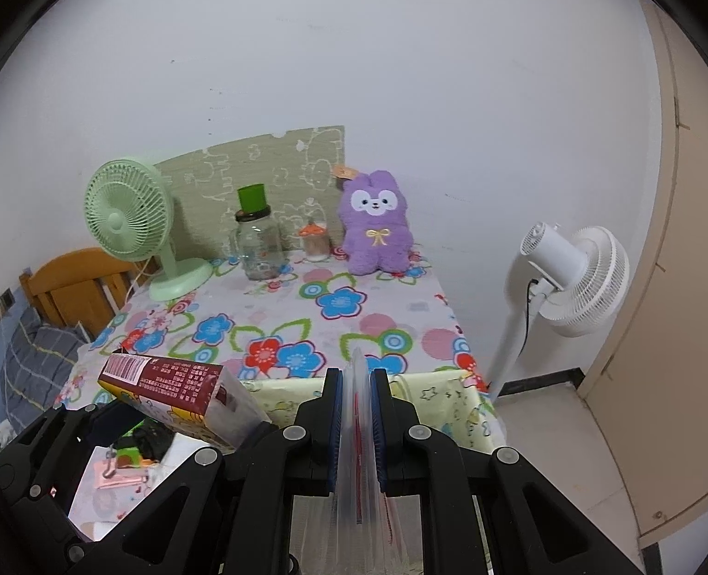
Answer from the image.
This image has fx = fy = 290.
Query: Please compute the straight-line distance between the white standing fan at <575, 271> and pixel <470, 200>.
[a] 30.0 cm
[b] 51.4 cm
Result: [a] 30.0 cm
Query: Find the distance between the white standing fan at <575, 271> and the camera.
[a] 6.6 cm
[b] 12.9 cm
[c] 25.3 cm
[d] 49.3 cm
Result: [d] 49.3 cm
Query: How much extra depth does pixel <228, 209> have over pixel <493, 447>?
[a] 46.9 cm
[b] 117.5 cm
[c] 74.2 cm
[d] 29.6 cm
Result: [a] 46.9 cm
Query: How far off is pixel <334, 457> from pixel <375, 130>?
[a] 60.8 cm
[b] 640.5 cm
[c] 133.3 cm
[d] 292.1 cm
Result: [a] 60.8 cm
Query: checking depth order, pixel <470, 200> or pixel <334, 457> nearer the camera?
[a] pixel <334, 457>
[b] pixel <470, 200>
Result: [a] pixel <334, 457>
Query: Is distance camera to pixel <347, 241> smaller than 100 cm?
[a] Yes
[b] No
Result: [a] Yes
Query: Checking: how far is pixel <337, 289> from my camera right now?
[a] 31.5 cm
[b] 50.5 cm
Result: [b] 50.5 cm
